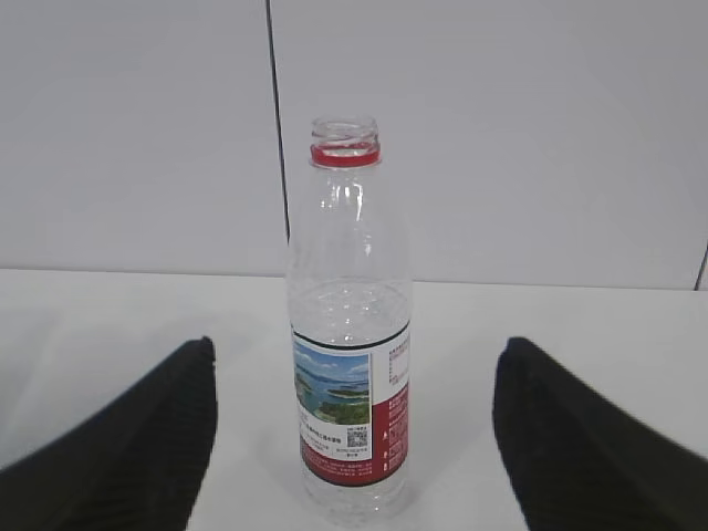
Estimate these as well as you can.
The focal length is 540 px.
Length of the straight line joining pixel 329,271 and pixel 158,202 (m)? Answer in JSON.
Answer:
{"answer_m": 0.351}
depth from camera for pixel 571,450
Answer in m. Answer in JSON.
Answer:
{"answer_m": 0.082}
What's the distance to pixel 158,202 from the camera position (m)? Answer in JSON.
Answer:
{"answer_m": 0.540}
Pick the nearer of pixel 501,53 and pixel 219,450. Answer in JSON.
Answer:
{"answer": "pixel 219,450"}
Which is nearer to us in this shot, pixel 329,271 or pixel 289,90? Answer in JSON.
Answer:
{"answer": "pixel 329,271"}
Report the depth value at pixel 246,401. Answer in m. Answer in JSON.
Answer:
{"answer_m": 0.400}
